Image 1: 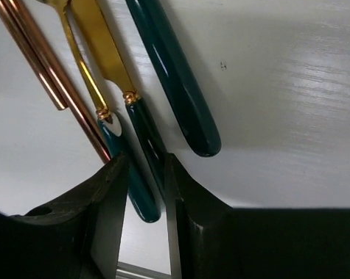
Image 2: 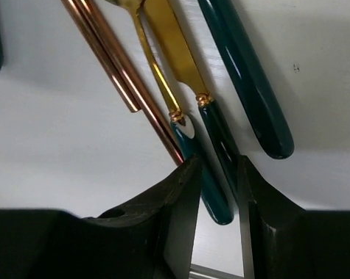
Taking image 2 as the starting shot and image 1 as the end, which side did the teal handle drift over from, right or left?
Right

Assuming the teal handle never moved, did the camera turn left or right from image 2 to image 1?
Right

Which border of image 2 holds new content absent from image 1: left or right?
Left

